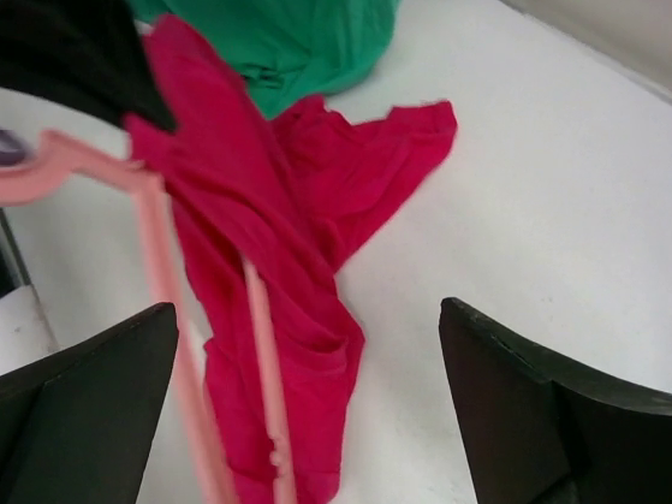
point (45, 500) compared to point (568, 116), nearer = Point (45, 500).
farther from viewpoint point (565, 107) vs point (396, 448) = Point (565, 107).
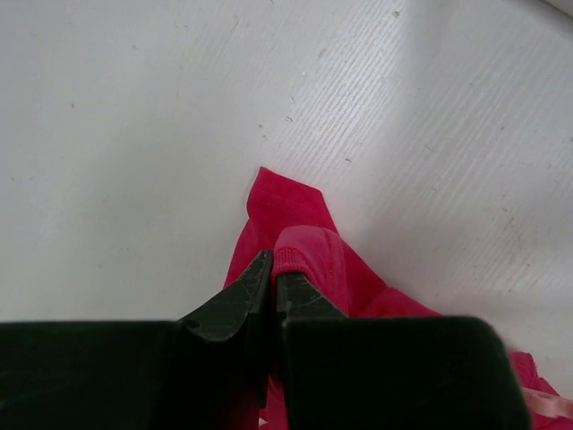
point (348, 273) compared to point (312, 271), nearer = Point (312, 271).
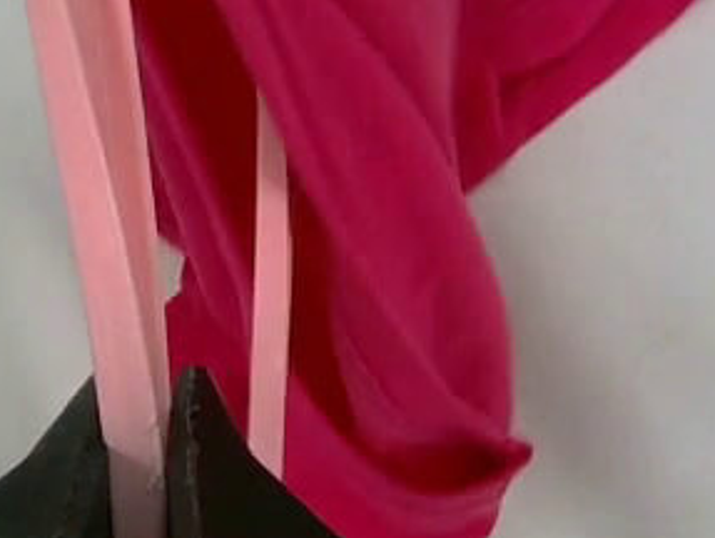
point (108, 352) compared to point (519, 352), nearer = Point (108, 352).
